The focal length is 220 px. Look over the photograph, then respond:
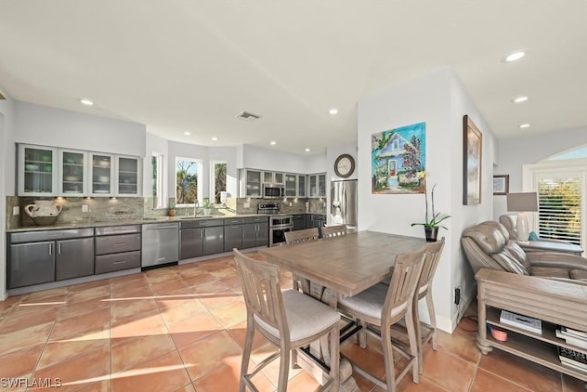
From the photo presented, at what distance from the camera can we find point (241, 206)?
5772 millimetres

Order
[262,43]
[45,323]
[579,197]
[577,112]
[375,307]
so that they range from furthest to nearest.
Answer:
[579,197] → [577,112] → [45,323] → [262,43] → [375,307]

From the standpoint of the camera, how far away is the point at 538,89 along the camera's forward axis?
2611 mm

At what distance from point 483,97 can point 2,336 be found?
5.79m

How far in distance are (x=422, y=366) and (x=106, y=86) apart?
4237mm

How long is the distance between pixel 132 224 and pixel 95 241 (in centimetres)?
52

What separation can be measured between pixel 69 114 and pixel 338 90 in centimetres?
407

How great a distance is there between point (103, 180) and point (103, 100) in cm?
142

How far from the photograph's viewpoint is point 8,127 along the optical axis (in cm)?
288

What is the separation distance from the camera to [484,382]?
1.54 m

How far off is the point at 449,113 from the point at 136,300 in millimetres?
4182

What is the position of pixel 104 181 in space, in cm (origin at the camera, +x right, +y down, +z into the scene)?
(-320, -24, 372)

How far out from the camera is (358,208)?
2882 millimetres

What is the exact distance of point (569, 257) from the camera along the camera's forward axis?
8.27 ft

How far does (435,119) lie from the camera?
7.30 ft

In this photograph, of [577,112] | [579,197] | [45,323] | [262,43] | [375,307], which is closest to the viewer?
[375,307]

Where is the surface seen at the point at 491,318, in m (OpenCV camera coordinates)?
(1.67, 1.03, 1.84)

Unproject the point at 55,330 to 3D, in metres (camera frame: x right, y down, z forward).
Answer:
(-2.35, 1.32, 2.17)

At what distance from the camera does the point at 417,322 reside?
5.21ft

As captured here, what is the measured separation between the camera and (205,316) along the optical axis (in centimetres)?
244

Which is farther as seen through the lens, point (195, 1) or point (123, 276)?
point (123, 276)

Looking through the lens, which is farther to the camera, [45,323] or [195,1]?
[45,323]

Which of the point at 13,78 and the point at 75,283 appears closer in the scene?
the point at 13,78
